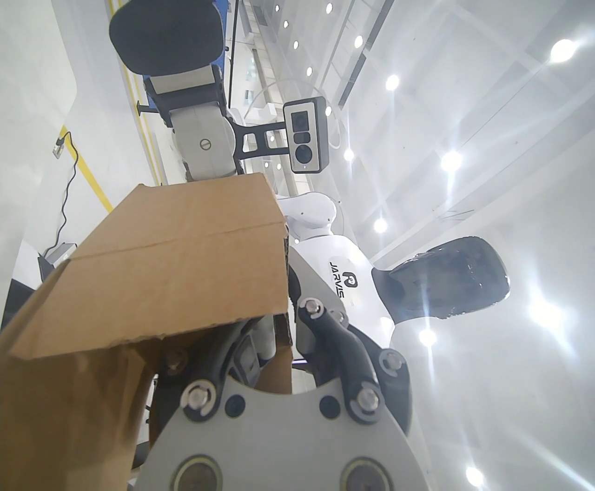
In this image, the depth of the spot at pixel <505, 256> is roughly 2.89 m.
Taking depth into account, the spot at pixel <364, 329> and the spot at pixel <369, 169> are 5.13 m apart.
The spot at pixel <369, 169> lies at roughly 4.84 m from the camera.
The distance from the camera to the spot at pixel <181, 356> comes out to 0.07 m.
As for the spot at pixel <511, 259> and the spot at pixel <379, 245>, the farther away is the spot at pixel <379, 245>.
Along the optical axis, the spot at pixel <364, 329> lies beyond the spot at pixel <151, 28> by 0.29 m.
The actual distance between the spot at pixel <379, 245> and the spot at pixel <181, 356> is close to 5.14 m.
